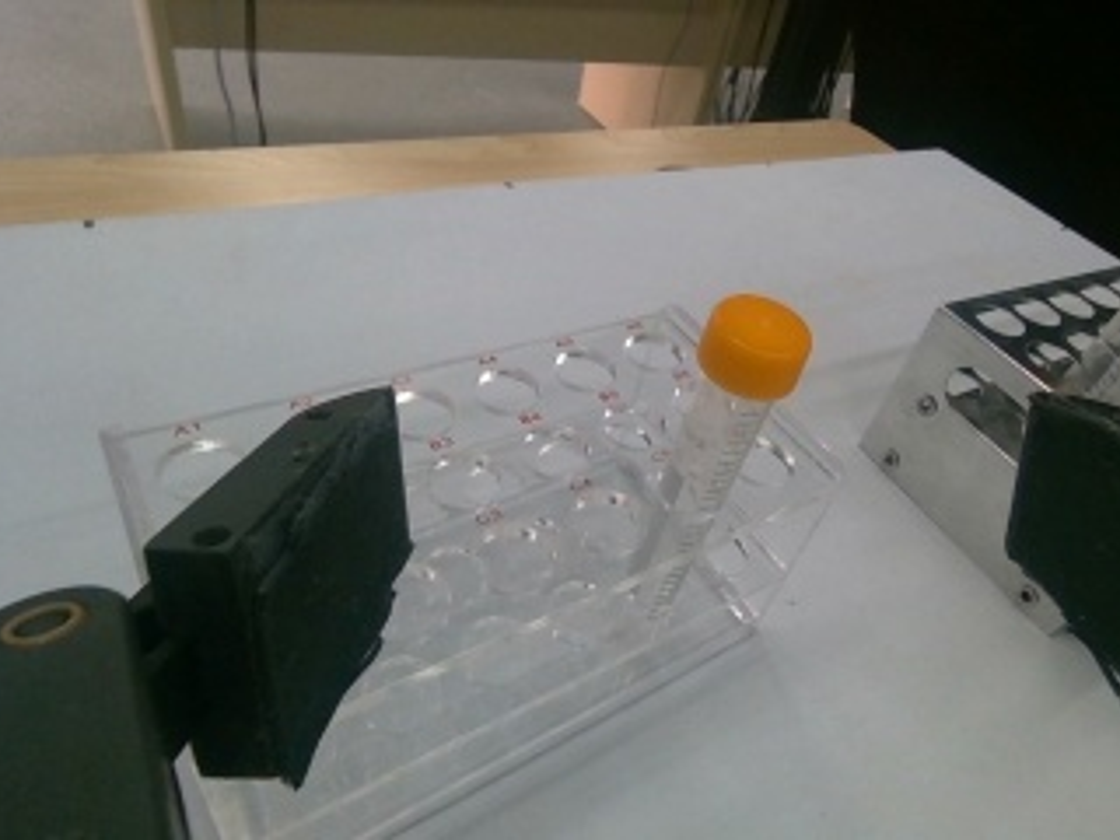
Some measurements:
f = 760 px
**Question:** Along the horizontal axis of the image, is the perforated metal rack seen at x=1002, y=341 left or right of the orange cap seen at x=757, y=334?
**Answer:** right

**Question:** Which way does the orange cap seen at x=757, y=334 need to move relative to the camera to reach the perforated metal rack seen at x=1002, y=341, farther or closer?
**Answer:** farther

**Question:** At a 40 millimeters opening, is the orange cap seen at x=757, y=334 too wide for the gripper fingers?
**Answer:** no

